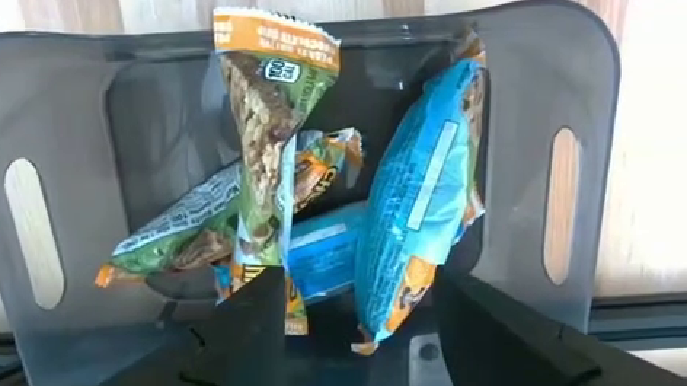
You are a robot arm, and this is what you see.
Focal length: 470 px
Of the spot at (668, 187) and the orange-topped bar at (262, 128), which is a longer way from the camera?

the spot at (668, 187)

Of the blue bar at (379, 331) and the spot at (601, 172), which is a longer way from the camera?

the blue bar at (379, 331)

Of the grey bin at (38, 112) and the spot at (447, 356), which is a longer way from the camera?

the grey bin at (38, 112)

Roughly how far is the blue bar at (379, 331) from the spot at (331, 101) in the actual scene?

about 10 centimetres

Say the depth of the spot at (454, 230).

about 19 centimetres

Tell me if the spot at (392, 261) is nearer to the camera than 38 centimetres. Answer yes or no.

yes

